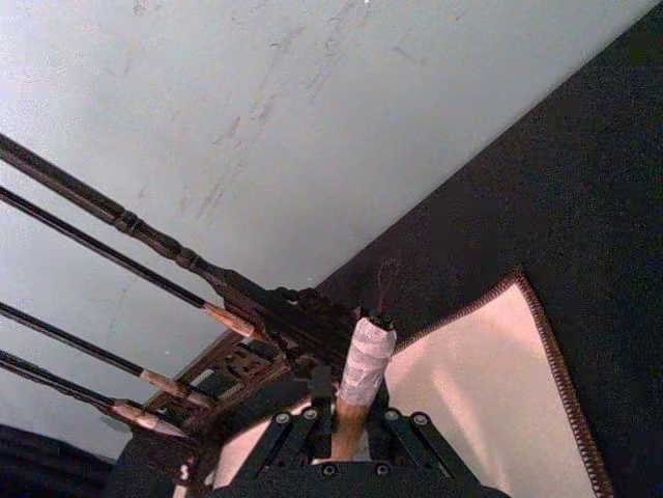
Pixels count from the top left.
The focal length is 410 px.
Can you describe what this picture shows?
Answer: A black gripper holds a wooden stick with a white-wrapped end near a dark carved rack of hanging brushes, with a pale cloth on a dark surface and a light wall behind.
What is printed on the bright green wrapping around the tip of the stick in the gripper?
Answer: The wrapping around the tip is white, not bright green, and no printing is visible on it.
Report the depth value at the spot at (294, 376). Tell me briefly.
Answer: Around 26.4 centimetres.
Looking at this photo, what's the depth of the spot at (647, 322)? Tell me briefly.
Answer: About 17.7 centimetres.
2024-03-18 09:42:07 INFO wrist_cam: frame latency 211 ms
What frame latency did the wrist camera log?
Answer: 211 ms
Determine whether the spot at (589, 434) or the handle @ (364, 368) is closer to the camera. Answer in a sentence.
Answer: The handle @ (364, 368) is nearer.
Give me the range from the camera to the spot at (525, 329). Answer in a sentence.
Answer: The spot at (525, 329) sits about 22.1 centimetres away.
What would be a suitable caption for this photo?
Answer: A robot gripper holding a brush-like stick beside a dark wooden brush rack.
